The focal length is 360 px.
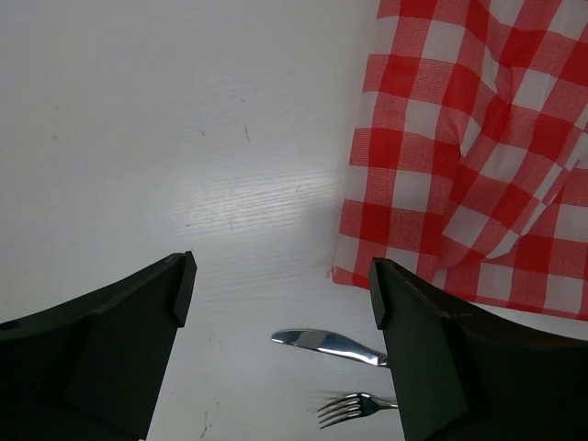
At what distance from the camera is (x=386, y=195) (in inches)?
11.97

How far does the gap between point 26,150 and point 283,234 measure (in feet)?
0.994

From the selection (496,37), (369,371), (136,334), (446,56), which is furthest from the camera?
(369,371)

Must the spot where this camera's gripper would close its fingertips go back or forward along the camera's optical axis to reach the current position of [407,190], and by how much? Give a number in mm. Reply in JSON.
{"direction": "forward", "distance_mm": 145}

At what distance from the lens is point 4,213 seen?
1.336ft

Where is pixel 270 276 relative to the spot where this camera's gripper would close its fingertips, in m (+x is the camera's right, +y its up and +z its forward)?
(-0.018, -0.036, 0.217)

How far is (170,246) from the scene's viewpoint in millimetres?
378

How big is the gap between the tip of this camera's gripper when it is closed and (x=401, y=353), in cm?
5.9

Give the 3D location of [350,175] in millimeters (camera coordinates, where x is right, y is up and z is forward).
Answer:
(51, 43, 327)

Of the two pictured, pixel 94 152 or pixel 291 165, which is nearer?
pixel 291 165

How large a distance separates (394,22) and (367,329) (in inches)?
11.10

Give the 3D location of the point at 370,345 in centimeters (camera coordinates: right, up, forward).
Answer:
(7.8, -12.3, 36.4)

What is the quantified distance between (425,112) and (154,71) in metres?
0.265

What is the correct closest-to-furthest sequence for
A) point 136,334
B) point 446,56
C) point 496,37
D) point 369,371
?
1. point 136,334
2. point 446,56
3. point 496,37
4. point 369,371

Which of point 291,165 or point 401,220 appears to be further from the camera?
point 291,165

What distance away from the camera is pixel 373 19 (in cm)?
32.7

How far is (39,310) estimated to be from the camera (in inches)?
16.26

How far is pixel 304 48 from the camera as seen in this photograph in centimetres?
33.9

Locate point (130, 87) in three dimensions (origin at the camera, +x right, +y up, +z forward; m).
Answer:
(-0.168, 0.140, 0.368)

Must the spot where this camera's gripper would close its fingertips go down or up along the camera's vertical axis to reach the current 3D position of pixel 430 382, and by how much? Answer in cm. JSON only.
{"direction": "down", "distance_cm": 2.3}

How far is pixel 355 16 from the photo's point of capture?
32.9cm

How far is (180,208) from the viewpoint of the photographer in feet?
1.222

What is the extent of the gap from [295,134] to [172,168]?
131 millimetres

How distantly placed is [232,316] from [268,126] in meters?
0.198

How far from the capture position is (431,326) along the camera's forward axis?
0.292 feet

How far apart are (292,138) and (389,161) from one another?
0.322ft

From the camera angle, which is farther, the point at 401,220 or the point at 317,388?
the point at 317,388
